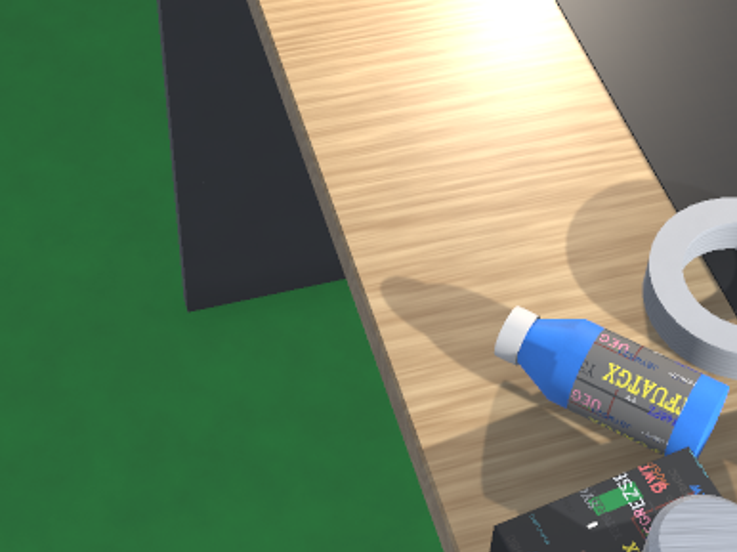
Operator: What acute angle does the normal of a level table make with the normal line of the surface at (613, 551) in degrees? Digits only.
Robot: 0
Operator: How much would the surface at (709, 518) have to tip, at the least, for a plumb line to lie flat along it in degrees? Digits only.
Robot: 90
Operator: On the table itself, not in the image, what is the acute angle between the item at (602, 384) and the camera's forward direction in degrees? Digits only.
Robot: 62
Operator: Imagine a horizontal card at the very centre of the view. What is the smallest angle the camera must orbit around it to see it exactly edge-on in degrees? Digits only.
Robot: 52
